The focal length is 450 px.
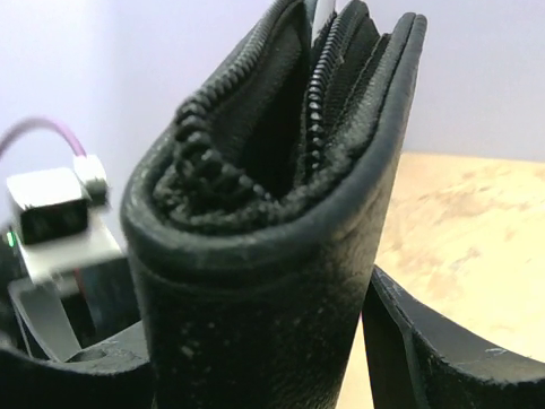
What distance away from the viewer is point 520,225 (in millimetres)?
666

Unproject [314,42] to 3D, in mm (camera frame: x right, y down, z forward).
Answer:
(9, -35, 96)

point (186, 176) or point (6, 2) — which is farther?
point (6, 2)

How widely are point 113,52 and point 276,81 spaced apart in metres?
0.732

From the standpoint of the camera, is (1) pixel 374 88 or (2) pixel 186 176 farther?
(1) pixel 374 88

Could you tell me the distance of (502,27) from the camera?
68.8 cm

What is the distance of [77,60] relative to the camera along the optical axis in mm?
707

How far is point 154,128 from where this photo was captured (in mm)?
787

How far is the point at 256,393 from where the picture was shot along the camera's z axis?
0.064 metres

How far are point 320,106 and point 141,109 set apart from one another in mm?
736

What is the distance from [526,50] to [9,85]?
0.779m

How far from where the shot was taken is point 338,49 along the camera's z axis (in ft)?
0.310

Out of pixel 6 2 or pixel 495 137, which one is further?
pixel 495 137

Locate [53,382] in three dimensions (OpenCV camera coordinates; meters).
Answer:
(-0.021, 0.017, 0.044)

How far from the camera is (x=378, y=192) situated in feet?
0.220

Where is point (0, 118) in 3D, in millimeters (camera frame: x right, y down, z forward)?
(-389, -124, 666)

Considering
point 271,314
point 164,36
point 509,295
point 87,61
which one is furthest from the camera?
point 164,36

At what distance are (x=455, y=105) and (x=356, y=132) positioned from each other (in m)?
0.872

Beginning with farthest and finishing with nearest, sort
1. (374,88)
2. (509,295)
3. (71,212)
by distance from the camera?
(509,295) > (71,212) > (374,88)

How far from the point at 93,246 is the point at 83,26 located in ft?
1.714

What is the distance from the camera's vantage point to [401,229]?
80.2cm

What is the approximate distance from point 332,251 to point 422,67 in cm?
89.7

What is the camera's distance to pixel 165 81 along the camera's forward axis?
2.569ft
